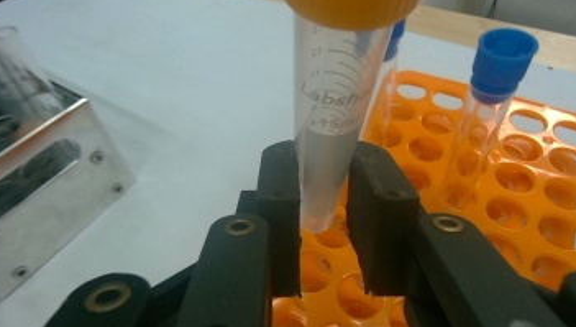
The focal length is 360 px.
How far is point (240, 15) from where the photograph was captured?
40.0cm

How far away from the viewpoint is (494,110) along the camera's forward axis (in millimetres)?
120

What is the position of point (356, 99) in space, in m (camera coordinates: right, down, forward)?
(0.013, -0.012, 0.069)

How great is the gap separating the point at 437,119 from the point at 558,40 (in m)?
0.271

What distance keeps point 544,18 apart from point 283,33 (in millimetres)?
1487

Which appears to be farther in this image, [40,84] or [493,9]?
[493,9]

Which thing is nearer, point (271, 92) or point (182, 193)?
point (182, 193)

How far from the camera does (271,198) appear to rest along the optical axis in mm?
78

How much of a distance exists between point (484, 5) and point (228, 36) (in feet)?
4.508

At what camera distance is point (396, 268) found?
0.262ft

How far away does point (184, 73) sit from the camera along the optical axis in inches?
13.21

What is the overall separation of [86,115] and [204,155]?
3.30 inches

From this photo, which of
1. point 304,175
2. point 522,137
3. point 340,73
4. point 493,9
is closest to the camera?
point 340,73

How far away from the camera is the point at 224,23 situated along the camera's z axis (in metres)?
0.389

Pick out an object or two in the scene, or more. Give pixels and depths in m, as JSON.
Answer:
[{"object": "orange rack", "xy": [540, 217], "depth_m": 0.158}, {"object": "orange-capped tube", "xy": [335, 109], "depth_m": 0.071}]

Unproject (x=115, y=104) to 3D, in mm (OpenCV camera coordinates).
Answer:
(-148, -51, 312)

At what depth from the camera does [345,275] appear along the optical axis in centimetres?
14.7

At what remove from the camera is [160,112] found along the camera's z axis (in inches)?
11.84
